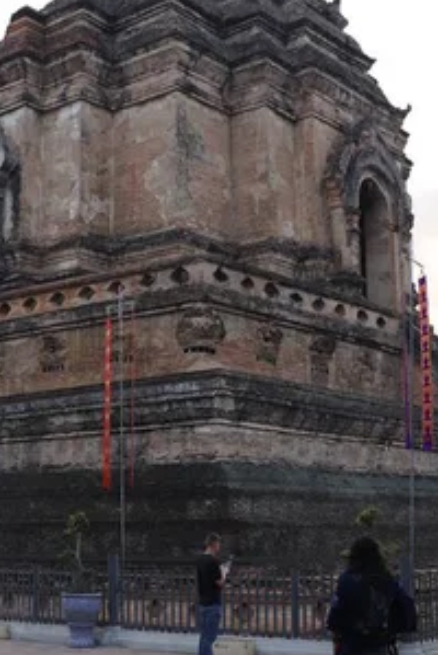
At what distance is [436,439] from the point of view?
22.2m

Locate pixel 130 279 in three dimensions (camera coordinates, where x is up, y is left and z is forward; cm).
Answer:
(88, 161, 1930)

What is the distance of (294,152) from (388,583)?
63.5 ft

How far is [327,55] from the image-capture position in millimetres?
26516

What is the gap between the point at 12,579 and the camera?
13.8 metres

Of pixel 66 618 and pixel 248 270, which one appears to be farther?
pixel 248 270

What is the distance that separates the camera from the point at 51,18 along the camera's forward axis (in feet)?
84.8

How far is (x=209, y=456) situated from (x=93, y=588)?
4.05 metres

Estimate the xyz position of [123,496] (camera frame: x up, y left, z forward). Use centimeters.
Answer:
(-258, 146, 1624)

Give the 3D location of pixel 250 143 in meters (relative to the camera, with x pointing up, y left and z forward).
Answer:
(4.29, -0.73, 24.89)

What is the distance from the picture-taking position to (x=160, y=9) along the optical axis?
24.8 m

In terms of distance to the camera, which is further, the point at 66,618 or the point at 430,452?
the point at 430,452

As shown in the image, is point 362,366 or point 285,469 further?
point 362,366

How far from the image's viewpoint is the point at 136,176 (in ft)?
78.9

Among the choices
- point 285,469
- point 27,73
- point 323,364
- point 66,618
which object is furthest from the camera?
point 27,73

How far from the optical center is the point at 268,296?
19964 millimetres

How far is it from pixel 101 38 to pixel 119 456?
11.8 m

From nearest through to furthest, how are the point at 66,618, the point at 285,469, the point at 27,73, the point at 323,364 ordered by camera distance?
the point at 66,618 → the point at 285,469 → the point at 323,364 → the point at 27,73

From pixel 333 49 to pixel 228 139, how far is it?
4.51 metres

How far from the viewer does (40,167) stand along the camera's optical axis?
25.0m

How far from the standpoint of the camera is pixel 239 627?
12003 millimetres

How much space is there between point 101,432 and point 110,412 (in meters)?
0.51

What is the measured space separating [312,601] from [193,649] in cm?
152
